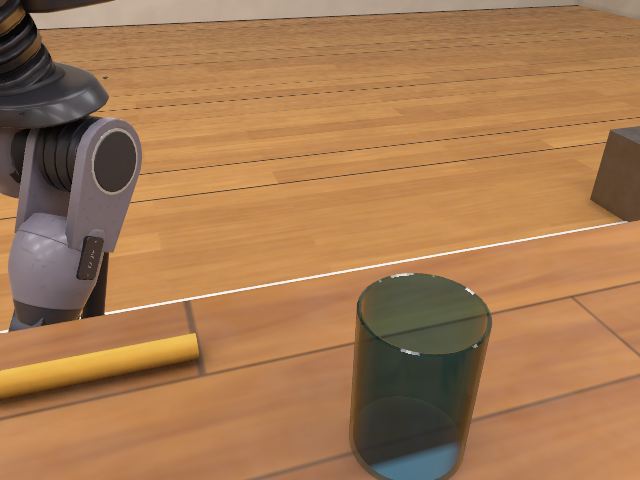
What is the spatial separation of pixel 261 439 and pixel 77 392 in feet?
0.47

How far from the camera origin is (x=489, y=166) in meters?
2.60

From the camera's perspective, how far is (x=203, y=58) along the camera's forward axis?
420.3cm

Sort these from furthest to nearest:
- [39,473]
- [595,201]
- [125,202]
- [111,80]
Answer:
[111,80], [595,201], [125,202], [39,473]

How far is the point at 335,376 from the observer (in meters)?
0.43

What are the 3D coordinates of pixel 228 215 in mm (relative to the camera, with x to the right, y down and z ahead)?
(-347, -93, 2171)

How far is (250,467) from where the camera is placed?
0.36 meters

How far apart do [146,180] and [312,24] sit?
137.24 inches

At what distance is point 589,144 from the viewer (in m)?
2.85

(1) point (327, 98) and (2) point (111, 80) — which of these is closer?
(1) point (327, 98)

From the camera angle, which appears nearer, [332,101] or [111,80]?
[332,101]

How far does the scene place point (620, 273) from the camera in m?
0.55

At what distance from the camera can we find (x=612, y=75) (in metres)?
3.97

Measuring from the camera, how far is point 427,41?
15.771 ft

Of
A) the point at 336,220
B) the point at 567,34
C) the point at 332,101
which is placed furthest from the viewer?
the point at 567,34

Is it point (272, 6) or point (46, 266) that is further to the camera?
point (272, 6)

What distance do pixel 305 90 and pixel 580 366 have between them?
3.29 metres

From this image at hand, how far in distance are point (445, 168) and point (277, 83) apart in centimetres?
154.8

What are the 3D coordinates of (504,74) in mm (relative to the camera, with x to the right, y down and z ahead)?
(1274, -1143, 3952)

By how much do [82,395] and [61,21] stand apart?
214.73 inches

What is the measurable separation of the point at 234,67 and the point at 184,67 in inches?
13.60

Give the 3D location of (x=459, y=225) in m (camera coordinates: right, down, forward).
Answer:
(0.520, -0.054, 2.132)

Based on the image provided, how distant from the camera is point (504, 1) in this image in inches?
246.31
